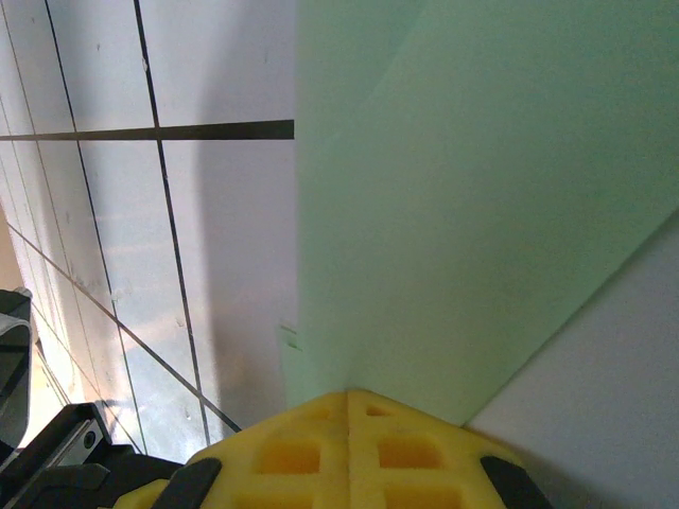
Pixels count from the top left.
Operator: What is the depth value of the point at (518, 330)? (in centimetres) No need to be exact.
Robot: 6 cm.
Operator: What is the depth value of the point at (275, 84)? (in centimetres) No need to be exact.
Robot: 9 cm.
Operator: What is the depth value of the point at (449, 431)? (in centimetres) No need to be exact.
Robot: 7 cm.
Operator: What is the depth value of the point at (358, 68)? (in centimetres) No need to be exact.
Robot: 7 cm.
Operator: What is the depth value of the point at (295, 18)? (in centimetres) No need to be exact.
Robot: 8 cm.
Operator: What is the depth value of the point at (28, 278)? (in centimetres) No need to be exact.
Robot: 50 cm.
